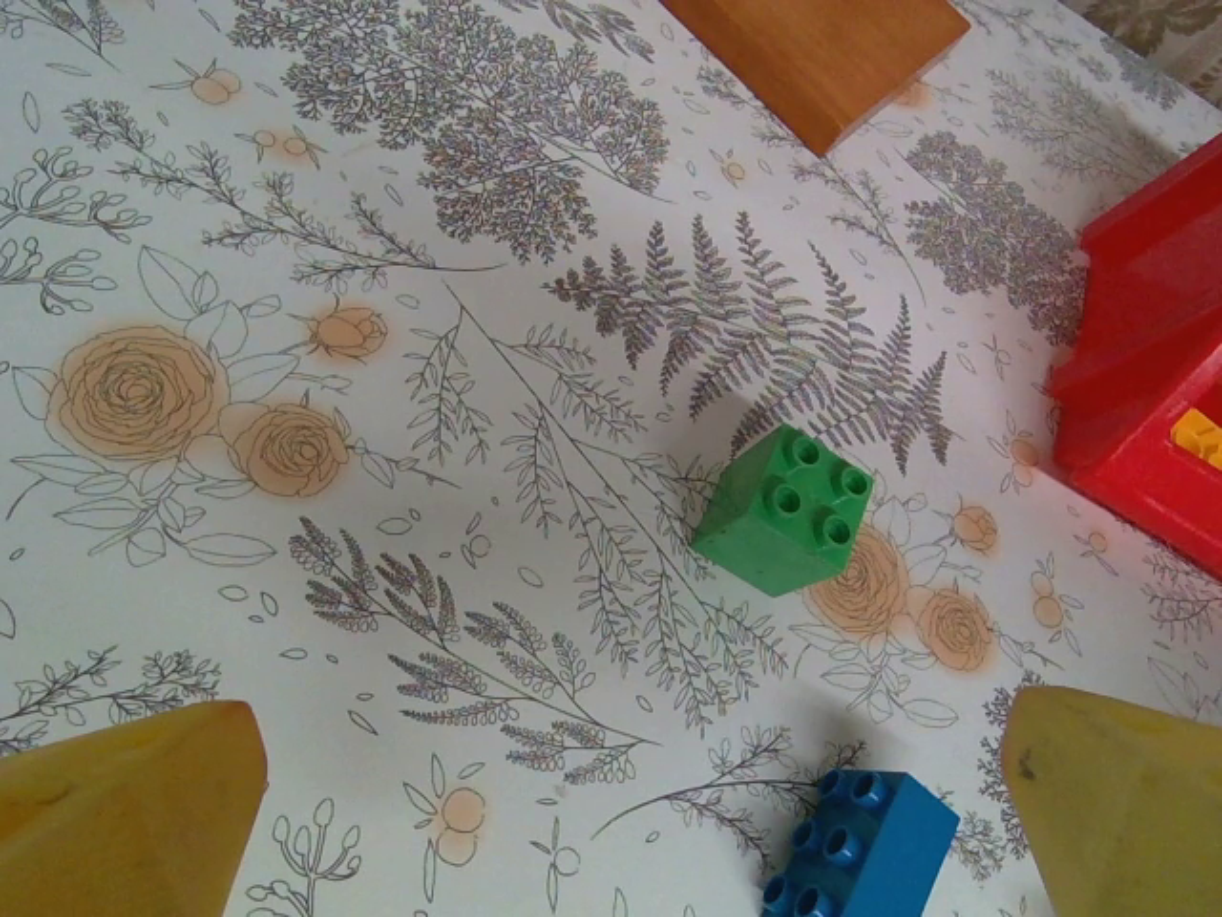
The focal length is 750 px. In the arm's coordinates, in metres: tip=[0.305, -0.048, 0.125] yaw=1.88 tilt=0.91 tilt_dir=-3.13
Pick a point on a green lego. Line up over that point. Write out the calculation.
Green lego: pixel (787, 507)
Going straight down, the gripper lands at: (482, 755)
Offset right in the image ≈ 0.070 m
Offset up in the image ≈ 0.061 m
Image right, in the arm's axes = (cos(yaw), sin(yaw)) = (cos(1.88), sin(1.88)) = (-0.304, 0.953)
Image up, in the arm's axes = (-sin(yaw), cos(yaw)) = (-0.953, -0.304)
Move = offset right * image right + offset up * image up = 0.070 * (-0.304, 0.953) + 0.061 * (-0.953, -0.304) = (-0.079, 0.048) m
Target = tip + move = (0.305, -0.048) + (-0.079, 0.048) = (0.226, 0.000) m
Length of the move = sqrt((-0.079)^2 + 0.048^2) = 0.092 m
Lined up before the move (within 0.02 m)? 0.092 >= 0.02, so no
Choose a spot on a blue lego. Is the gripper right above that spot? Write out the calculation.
Blue lego: pixel (867, 858)
Going straight down, the gripper lands at: (482, 755)
Offset right in the image ≈ 0.090 m
Offset up in the image ≈ -0.024 m
Image right, in the arm's axes = (cos(yaw), sin(yaw)) = (cos(1.88), sin(1.88)) = (-0.304, 0.953)
Image up, in the arm's axes = (-sin(yaw), cos(yaw)) = (-0.953, -0.304)
Move = offset right * image right + offset up * image up = 0.090 * (-0.304, 0.953) + (-0.024) * (-0.953, -0.304) = (-0.004, 0.093) m
Target = tip + move = (0.305, -0.048) + (-0.004, 0.093) = (0.301, 0.045) m
Length of the move = sqrt((-0.004)^2 + 0.093^2) = 0.093 m
Lined up (within 0.02 m)? 0.093 >= 0.02, so no
